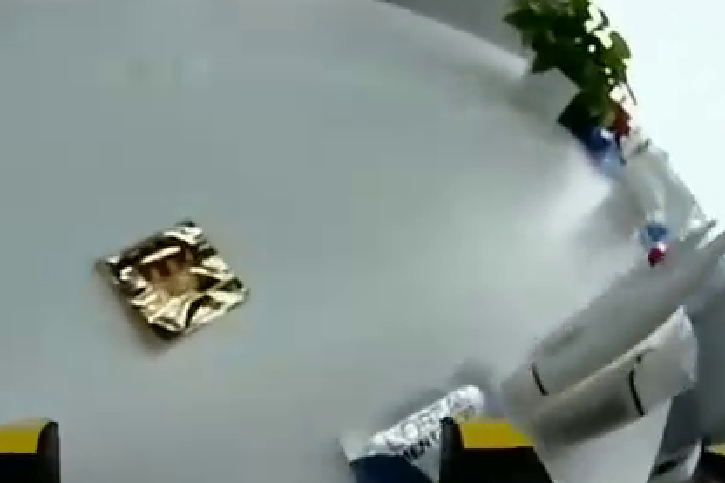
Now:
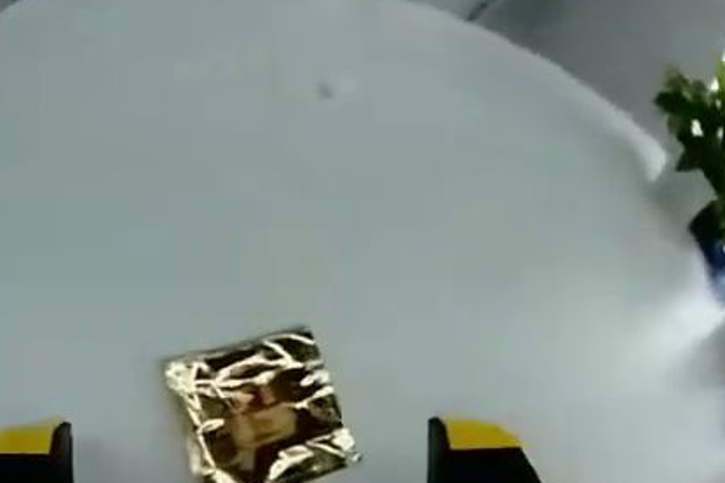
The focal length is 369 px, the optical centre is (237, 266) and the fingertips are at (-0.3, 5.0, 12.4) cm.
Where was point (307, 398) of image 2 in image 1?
[201, 263]
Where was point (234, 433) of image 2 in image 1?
[157, 294]
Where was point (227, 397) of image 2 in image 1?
[147, 273]
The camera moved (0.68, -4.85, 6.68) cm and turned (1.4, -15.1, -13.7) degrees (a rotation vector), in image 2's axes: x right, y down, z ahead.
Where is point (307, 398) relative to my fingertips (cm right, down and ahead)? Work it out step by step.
Match in image 1: (201, 263)
Lens distortion: small
Corrected for the turn = (201, 263) rotated by (-1.4, 15.1, 13.7) degrees = (299, 275)
Disparity in y = 275 - 398 = -123 px
Pixels from centre = 275 - 266 = 9 px
Depth = (focal length × move down - pixels from centre × move ahead) / disparity = (369 × (-4.85) - 9 × 6.68) / (-123) = (-1789.65 - 60.12) / (-123) = -1849.77 / (-123) = 15.0 cm
Right of the camera ≈ 3.0 cm
Down from the camera ≈ 5.7 cm
Offset = (right, down, depth) - fingertips = (3.0, 5.7, 15.0) - (-0.3, 5.0, 12.4) = (3.3, 0.7, 2.6) cm
Between the fingers? no
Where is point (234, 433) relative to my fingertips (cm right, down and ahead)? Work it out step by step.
Match in image 1: (157, 294)
Lens distortion: too large to triangulate
Estimated depth ≈ 13.2 cm
Right of the camera ≈ -0.1 cm
Down from the camera ≈ 6.4 cm
Offset = (right, down, depth) - fingertips = (-0.1, 6.4, 13.2) - (-0.3, 5.0, 12.4) = (0.2, 1.4, 0.8) cm
Between the fingers? maybe
